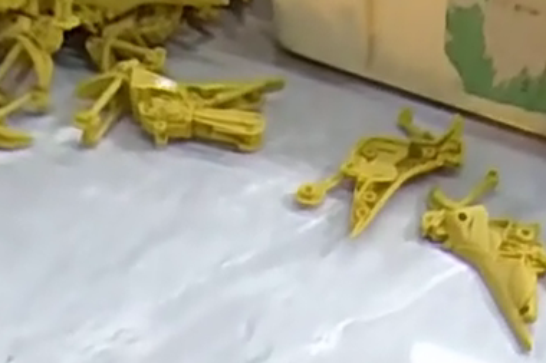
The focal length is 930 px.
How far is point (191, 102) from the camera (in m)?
0.482
